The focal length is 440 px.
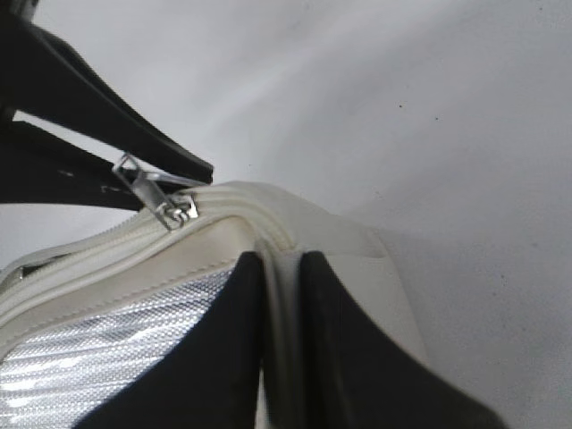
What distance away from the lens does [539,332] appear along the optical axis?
17.0 centimetres

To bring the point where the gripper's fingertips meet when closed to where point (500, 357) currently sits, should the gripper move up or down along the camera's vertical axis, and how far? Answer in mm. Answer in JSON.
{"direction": "down", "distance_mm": 37}

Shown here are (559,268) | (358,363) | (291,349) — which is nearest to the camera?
(358,363)

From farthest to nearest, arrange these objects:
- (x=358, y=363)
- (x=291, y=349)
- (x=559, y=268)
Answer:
(x=559, y=268) → (x=291, y=349) → (x=358, y=363)

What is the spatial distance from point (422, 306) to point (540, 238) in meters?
0.05

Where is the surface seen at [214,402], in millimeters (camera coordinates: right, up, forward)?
(-10, -28, 60)

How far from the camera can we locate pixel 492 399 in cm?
17.3

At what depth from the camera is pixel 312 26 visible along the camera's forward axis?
0.23 meters

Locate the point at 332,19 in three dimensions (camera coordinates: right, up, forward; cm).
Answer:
(2.3, 9.3, 22.9)

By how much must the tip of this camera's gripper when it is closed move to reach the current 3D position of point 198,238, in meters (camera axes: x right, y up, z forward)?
(-0.024, 0.014, 0.002)

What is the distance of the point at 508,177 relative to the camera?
0.593ft

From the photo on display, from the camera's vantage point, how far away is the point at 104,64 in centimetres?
30.6

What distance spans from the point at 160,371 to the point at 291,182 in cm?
16.3

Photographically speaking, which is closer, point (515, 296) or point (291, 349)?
point (291, 349)

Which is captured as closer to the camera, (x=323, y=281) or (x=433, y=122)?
(x=323, y=281)

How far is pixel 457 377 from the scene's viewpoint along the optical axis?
18.1 centimetres

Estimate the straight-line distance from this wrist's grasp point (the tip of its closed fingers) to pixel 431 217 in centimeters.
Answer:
9.8

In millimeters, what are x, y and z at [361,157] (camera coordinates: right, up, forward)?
(36, 20, 212)

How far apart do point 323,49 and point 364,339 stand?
183mm

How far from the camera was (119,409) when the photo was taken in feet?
0.19

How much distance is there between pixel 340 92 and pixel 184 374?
17.9 cm

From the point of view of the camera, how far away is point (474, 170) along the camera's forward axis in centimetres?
18.8

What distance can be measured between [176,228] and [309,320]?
51 mm

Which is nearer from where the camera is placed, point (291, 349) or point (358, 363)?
point (358, 363)

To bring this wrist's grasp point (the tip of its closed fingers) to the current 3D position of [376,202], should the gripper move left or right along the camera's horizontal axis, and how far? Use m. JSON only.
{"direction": "right", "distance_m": 0.043}

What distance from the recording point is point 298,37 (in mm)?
237

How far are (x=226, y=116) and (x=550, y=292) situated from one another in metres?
0.18
